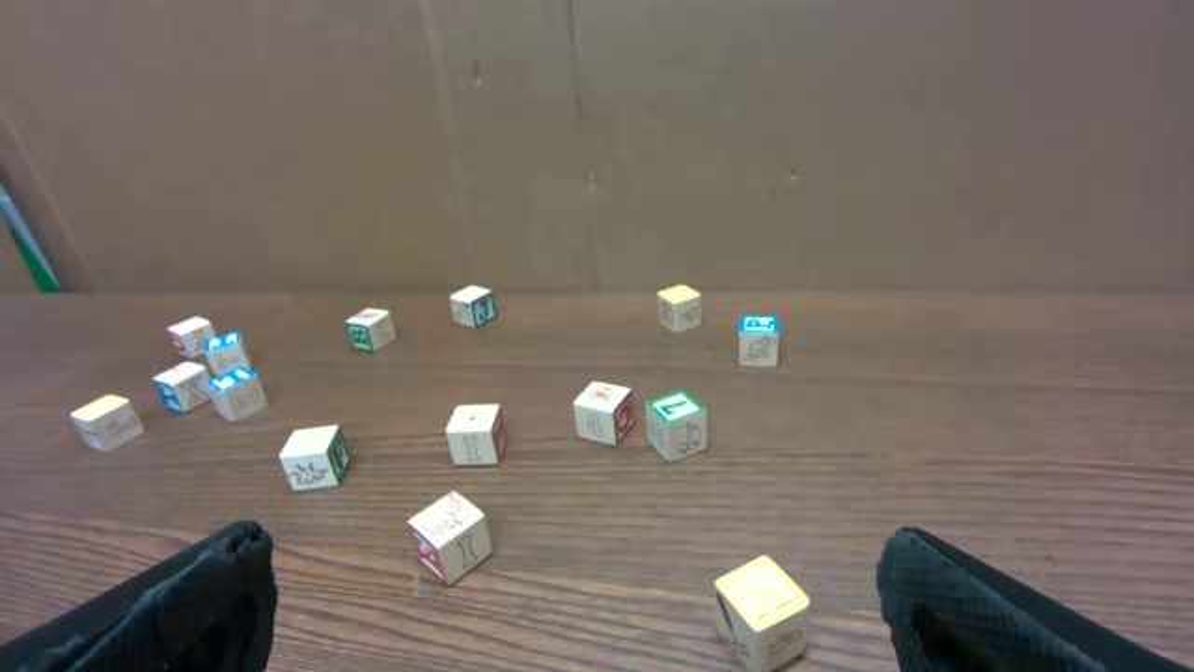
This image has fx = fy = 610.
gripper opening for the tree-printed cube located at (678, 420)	0.038 m
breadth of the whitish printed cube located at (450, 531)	0.042 m
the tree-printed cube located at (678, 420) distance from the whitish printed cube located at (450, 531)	0.153 m
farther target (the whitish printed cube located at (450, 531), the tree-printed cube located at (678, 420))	the tree-printed cube
